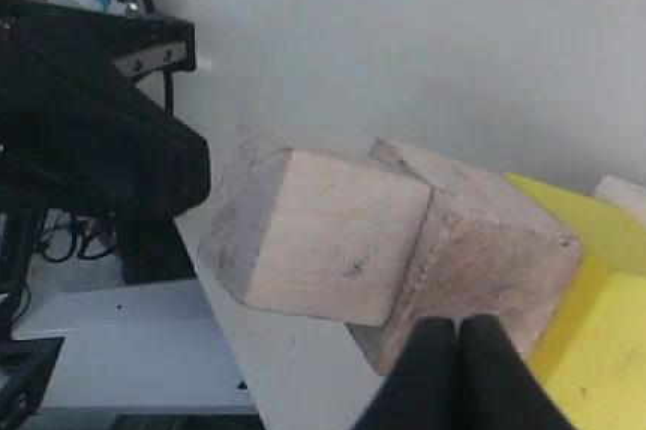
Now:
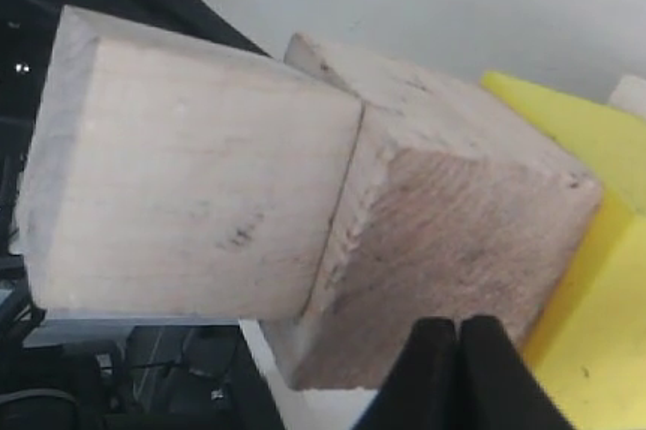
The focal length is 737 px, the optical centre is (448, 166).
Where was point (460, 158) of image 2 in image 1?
[492, 222]
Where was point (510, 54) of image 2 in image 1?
[506, 152]
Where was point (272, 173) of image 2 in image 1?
[376, 229]
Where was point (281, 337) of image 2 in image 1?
[371, 343]
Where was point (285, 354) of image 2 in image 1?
[373, 350]
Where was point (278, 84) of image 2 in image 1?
[383, 174]
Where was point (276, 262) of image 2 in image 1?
[374, 288]
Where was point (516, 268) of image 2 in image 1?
[526, 300]
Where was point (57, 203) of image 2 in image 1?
[259, 244]
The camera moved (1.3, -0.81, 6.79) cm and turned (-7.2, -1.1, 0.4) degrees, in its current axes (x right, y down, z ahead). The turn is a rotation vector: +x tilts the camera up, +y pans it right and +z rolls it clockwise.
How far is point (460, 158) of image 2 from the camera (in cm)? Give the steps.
In image 1: (492, 222)
Lens distortion: small
Without the rotation = (492, 222) rotated by (7.2, 1.1, -0.4) degrees = (506, 129)
Disparity in x = 506 - 460 = 46 px
Pixels from centre = 506 - 448 = 58 px
Depth = (focal length × move right - pixels from centre × move ahead) / disparity = (737 × 1.3 - 58 × 6.79) / 46 = (958.1 - 393.82) / 46 = 564.28 / 46 = 12.3 cm
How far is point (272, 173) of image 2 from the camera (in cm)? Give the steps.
In image 1: (376, 229)
Lens distortion: small
Without the rotation = (376, 229) rotated by (7.2, 1.1, -0.4) degrees = (391, 137)
Disparity in x = 391 - 272 = 119 px
Pixels from centre = 391 - 448 = -57 px
Depth = (focal length × move right - pixels from centre × move ahead) / disparity = (737 × 1.3 - (-57) × 6.79) / 119 = (958.1 - (-387.03)) / 119 = 1345.13 / 119 = 11.3 cm
